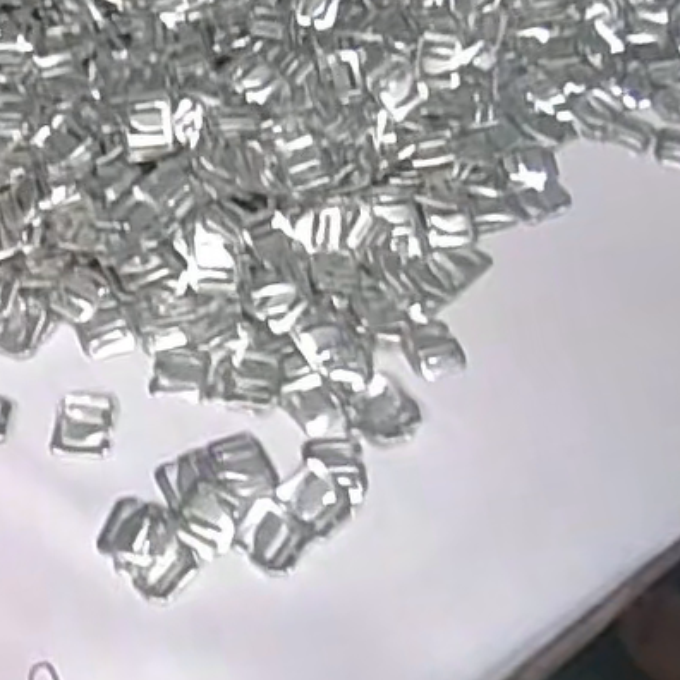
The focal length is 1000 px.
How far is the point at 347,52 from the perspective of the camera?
2.071ft

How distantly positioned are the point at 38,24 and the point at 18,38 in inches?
0.73

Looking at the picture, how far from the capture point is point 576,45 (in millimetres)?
724

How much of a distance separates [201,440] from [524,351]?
190 millimetres

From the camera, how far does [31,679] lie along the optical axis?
455 mm

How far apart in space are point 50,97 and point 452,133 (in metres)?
0.26

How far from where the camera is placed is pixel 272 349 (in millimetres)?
563

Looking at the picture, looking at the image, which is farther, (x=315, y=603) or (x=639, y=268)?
(x=639, y=268)

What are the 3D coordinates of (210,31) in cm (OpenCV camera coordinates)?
(-8.4, -20.4, 63.7)

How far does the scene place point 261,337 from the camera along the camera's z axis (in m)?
0.56

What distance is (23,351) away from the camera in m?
0.55

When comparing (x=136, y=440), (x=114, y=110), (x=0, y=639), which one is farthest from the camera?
(x=114, y=110)

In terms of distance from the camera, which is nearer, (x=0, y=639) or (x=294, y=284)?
(x=0, y=639)

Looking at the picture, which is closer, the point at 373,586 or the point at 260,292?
the point at 373,586

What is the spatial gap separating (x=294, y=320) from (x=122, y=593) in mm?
174

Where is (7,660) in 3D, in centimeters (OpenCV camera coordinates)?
(-15.1, 14.5, 45.9)

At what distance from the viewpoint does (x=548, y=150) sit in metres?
0.67

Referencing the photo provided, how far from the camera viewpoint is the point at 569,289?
61.6 cm

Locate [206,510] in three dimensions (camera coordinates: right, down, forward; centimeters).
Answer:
(-6.8, 8.5, 51.2)

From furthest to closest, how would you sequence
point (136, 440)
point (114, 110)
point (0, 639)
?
point (114, 110), point (136, 440), point (0, 639)

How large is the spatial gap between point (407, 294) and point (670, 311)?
157 mm

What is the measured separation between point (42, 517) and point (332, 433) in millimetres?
157

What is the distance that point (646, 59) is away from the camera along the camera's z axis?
2.381 ft
